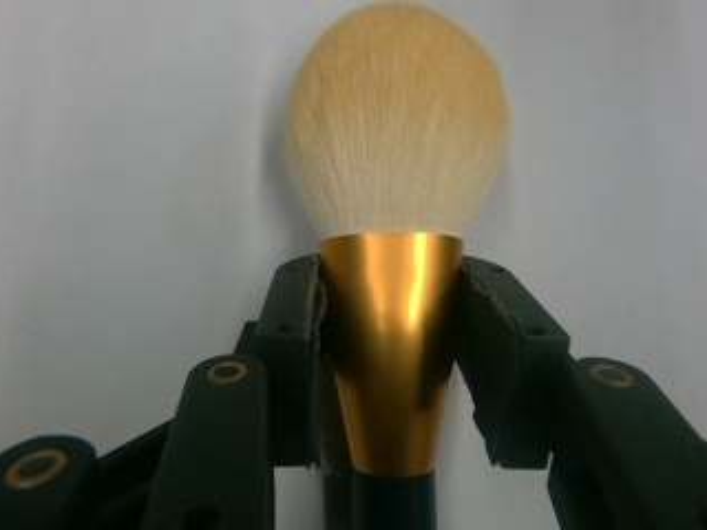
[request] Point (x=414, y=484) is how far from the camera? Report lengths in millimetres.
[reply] 80 mm
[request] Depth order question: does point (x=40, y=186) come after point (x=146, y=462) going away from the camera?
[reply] Yes
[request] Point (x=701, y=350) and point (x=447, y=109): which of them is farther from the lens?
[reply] Point (x=701, y=350)
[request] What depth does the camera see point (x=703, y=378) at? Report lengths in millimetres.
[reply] 116 mm
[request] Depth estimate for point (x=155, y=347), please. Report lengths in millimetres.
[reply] 110 mm
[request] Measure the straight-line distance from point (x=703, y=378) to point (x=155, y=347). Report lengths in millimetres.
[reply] 131 mm
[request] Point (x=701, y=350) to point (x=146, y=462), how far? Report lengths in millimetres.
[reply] 125 mm
